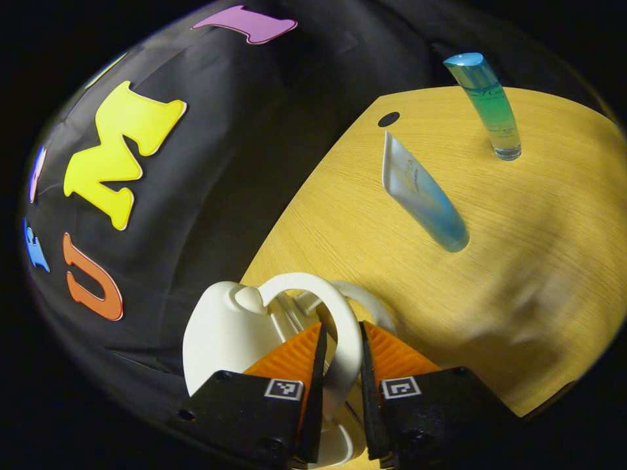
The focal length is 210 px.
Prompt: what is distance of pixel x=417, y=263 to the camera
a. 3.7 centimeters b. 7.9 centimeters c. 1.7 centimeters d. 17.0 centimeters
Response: d.

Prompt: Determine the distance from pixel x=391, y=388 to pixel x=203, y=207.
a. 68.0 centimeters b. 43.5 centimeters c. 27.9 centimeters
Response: b.

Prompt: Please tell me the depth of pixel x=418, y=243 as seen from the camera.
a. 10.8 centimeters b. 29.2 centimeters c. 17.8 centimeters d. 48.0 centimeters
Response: c.

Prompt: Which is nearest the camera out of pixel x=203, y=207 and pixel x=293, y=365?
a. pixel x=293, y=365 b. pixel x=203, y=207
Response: a.

